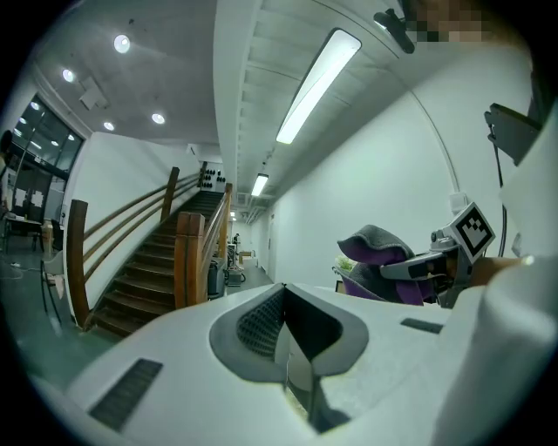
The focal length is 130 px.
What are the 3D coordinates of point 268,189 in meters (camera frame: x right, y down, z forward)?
(-0.360, -0.882, 3.637)

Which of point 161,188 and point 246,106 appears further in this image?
point 161,188

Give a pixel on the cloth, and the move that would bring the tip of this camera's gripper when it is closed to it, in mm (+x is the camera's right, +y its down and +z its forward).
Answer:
[377, 261], offset (143, 12, 67)

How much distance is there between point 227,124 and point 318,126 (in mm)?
1124

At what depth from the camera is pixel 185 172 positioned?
3.095 m

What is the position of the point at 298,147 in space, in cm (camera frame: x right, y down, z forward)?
(26.8, -116.5, 192.8)

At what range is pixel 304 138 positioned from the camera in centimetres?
170.2

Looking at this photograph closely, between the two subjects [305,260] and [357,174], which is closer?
[357,174]

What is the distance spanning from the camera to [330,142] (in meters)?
1.427

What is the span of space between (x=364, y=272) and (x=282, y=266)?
254.4cm

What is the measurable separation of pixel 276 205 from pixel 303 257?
1905mm

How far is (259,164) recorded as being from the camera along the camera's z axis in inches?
96.72

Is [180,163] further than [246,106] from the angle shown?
Yes

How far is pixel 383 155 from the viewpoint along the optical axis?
0.792 meters

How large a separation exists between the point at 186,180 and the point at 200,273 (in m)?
3.563

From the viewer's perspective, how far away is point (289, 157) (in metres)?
2.198

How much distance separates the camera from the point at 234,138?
146.4 cm

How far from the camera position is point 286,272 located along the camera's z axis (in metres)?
2.408
